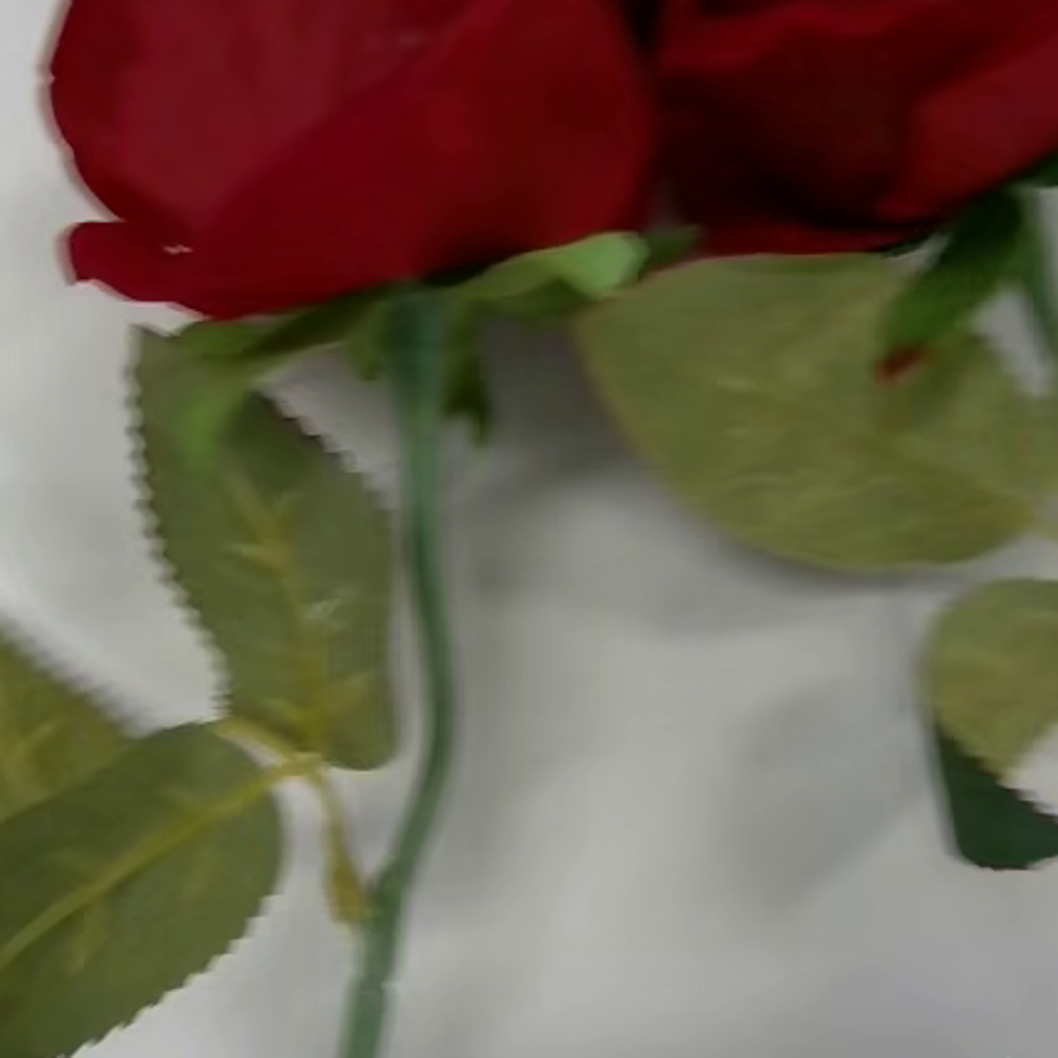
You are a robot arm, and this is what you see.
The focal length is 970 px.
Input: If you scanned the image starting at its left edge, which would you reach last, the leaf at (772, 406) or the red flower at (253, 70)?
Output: the leaf
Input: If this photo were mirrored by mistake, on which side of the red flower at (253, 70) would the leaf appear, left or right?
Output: left
